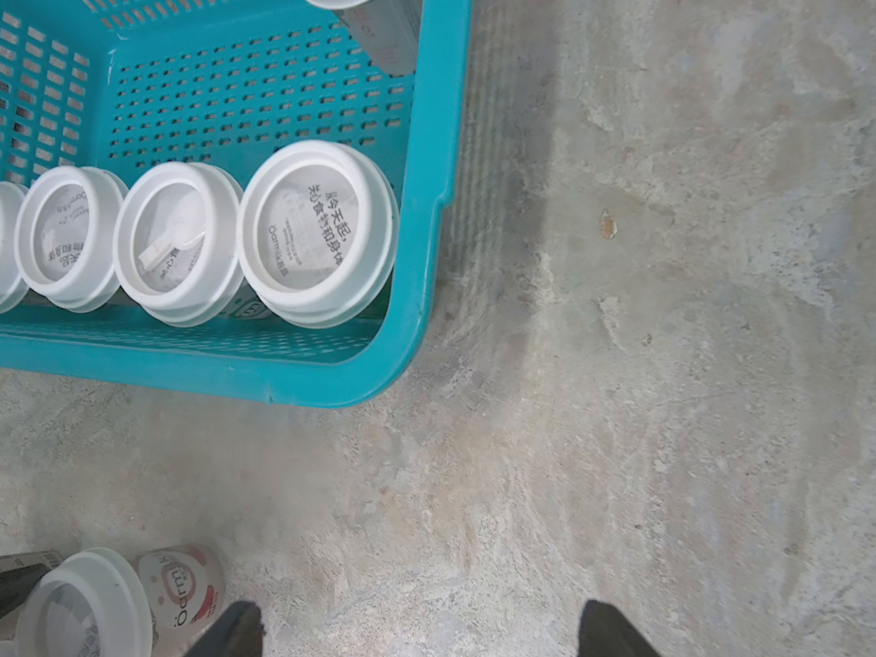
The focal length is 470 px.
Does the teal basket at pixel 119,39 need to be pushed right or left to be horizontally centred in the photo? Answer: right
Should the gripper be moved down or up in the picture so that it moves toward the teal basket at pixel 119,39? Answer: up
